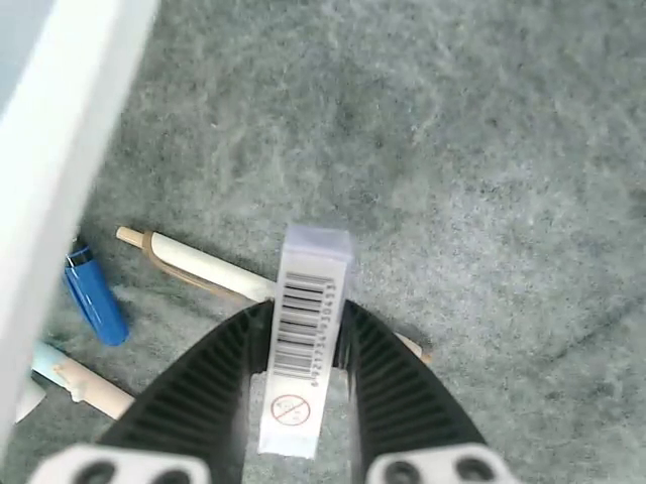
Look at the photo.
- What's the physical length of the small white block at column 312, row 266?
- 6.7 centimeters
- In this picture, how far from the camera is the small white block at column 312, row 266?
- 11.3 centimeters
- Before the grasp: does the small white block at column 312, row 266 fit within a 3 centimeters grip aperture?
- Yes
